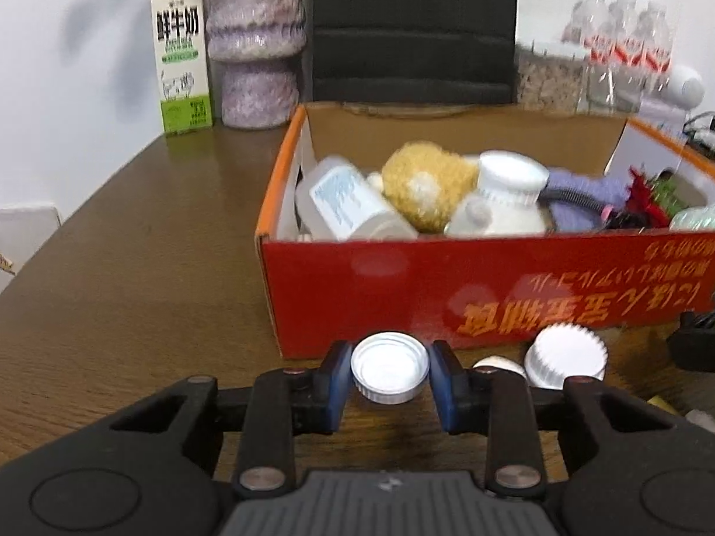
1. The larger ribbed white lid at x=510, y=178 width in cm?
~3.8cm
2. Range to the white bottle cap at x=562, y=352 in cm?
~19.6cm
3. At what distance from the camera does the larger ribbed white lid at x=510, y=178 appear in cm?
~23.0cm
